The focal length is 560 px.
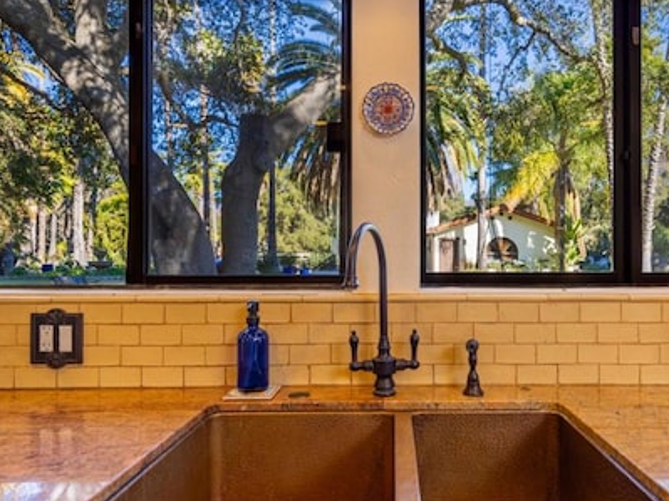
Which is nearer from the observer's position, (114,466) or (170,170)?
(114,466)

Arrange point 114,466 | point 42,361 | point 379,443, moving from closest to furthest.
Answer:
point 114,466 < point 379,443 < point 42,361

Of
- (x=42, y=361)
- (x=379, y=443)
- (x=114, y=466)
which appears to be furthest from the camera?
(x=42, y=361)

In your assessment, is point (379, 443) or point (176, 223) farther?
point (176, 223)

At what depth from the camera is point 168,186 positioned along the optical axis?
1734 millimetres

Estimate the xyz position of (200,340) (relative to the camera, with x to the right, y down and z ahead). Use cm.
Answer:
(-35, 24, 154)

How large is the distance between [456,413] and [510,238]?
1.88 feet

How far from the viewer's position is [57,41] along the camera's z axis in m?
1.79

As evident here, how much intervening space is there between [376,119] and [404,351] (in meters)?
0.63

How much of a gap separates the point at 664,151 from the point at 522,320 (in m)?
0.68

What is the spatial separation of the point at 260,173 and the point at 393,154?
0.42m

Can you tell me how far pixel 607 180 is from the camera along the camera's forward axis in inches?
62.2

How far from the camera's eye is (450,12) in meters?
1.66

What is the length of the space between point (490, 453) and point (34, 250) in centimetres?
141

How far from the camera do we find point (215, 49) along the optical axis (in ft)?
5.70

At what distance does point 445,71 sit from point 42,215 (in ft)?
4.13

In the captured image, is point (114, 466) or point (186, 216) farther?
point (186, 216)

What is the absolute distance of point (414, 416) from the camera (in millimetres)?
1315

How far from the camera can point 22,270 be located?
177 centimetres

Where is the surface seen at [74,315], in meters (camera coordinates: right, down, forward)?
(-0.68, 0.17, 1.57)

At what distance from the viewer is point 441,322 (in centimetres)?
147

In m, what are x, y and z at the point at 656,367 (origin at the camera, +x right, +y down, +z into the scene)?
(0.86, 0.31, 1.40)

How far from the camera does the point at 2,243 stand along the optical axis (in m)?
1.77
